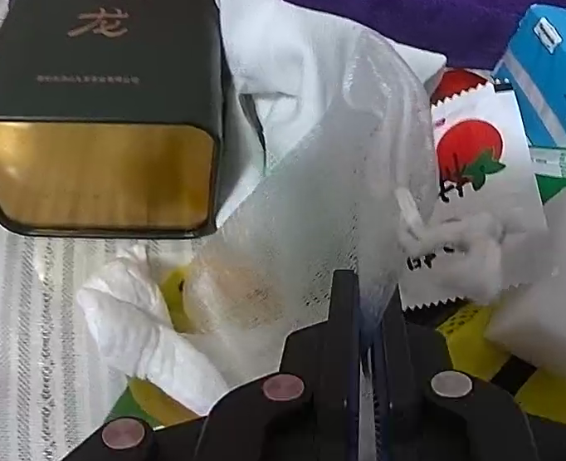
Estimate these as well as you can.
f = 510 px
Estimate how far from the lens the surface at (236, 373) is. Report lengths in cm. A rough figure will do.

15 centimeters or so.

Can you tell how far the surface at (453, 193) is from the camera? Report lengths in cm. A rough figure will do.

14 centimeters or so.

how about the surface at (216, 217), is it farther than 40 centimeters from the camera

Nope

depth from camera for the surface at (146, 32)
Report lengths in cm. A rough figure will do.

14 centimeters or so.

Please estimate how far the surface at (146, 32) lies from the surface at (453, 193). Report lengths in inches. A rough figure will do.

Roughly 4 inches.

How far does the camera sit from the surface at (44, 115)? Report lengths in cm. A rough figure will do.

About 12 centimeters from the camera.

